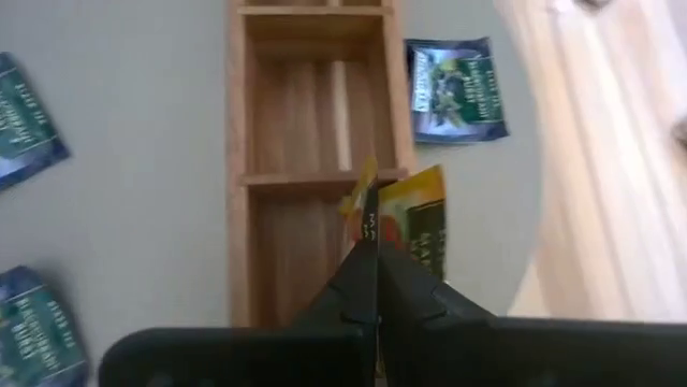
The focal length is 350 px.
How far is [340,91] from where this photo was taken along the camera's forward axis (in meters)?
0.19

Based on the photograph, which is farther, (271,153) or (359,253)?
(271,153)

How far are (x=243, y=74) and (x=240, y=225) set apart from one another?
6.4 centimetres

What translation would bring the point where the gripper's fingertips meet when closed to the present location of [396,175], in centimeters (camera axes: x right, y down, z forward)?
(1.3, -2.7, 3.7)

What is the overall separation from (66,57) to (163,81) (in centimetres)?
5.4

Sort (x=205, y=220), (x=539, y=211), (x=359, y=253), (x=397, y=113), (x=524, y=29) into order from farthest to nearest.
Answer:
(x=524, y=29), (x=539, y=211), (x=205, y=220), (x=397, y=113), (x=359, y=253)

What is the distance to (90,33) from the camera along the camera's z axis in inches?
7.61

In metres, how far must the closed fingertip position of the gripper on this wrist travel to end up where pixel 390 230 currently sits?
0.02

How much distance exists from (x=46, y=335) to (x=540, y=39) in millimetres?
321

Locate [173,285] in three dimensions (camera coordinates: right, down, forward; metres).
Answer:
(-0.085, 0.046, 0.177)

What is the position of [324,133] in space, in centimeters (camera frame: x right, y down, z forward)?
(-0.9, -3.4, 19.0)

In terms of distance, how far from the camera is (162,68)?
194mm

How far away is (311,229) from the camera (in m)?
0.18

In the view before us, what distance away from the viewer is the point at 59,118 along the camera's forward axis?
0.18 metres

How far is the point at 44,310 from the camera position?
16.2 centimetres

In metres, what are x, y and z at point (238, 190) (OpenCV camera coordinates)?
(-0.041, -0.002, 0.141)

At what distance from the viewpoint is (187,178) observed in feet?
0.61

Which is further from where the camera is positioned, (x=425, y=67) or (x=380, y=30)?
(x=425, y=67)

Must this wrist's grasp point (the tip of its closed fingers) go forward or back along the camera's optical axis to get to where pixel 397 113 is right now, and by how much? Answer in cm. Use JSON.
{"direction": "forward", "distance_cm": 4.3}

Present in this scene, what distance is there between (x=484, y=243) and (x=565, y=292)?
55mm

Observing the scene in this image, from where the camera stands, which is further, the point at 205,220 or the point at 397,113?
the point at 205,220

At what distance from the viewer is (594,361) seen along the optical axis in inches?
1.42

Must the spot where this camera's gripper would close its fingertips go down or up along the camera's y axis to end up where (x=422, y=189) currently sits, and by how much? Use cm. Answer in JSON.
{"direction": "up", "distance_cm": 2.1}

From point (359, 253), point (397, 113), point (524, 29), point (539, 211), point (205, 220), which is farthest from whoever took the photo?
point (524, 29)

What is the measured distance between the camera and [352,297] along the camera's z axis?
68mm

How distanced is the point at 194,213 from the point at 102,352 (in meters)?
0.08

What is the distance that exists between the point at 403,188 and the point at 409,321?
0.07m
